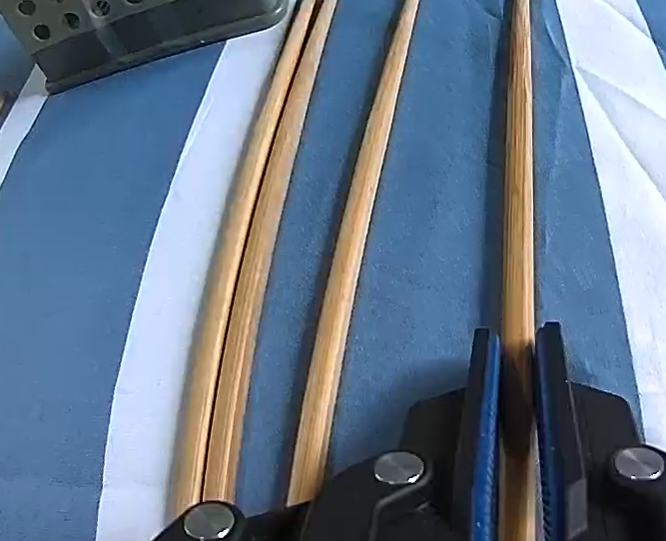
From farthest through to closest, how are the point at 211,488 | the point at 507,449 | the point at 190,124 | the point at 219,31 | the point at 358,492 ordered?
the point at 219,31, the point at 190,124, the point at 211,488, the point at 507,449, the point at 358,492

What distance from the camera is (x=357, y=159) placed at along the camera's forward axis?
178 millimetres

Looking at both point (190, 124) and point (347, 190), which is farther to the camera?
point (190, 124)

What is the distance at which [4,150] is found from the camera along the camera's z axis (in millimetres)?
267

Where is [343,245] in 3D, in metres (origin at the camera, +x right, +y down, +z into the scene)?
(0.003, -0.007, 0.162)

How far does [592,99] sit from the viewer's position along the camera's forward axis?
0.164 meters

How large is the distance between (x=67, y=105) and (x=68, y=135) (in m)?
0.025

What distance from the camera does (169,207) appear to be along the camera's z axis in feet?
0.656

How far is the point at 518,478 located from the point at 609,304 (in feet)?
0.151

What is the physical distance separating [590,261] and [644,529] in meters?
0.083

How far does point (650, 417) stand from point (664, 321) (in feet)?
0.077

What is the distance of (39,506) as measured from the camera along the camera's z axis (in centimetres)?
15.7

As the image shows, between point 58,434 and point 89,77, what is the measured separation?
17.2 cm

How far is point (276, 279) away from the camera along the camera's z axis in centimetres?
16.9

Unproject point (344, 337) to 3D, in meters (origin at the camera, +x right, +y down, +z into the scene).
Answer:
(0.003, 0.016, 0.150)

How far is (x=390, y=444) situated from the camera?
0.133 meters

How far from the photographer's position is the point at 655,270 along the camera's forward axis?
0.131 metres

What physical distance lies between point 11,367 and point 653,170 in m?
0.209

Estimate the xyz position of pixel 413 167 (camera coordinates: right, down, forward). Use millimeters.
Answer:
(23, -29, 173)

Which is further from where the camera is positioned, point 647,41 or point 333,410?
point 647,41

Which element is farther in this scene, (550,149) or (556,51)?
(556,51)

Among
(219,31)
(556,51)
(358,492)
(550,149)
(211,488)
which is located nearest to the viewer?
(358,492)

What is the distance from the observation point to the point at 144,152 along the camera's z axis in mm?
222
